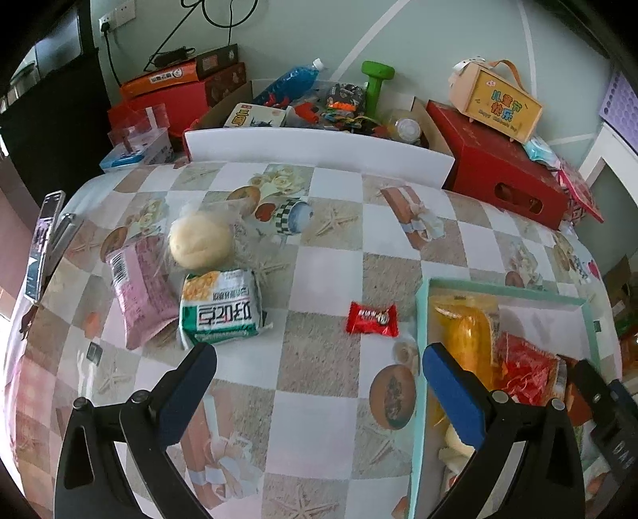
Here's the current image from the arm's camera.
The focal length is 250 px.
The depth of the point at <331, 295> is 211 millimeters.
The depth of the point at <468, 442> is 56 millimeters.
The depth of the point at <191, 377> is 80 millimeters.
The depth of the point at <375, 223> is 253 millimeters.
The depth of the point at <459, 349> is 152 millimeters.
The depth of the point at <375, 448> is 146 millimeters.
